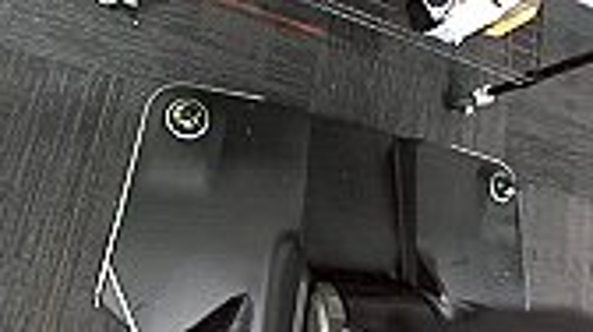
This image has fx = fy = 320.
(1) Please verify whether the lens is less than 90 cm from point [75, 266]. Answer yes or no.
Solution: Yes
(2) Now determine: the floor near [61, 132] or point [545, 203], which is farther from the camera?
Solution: Point [545, 203] is more distant.
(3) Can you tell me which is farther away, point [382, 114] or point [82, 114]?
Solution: Point [382, 114] is further away.
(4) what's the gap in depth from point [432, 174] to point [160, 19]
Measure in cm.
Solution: Depth difference is 15.0 cm.
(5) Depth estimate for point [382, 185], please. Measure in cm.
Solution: The camera is 54.0 cm from point [382, 185].
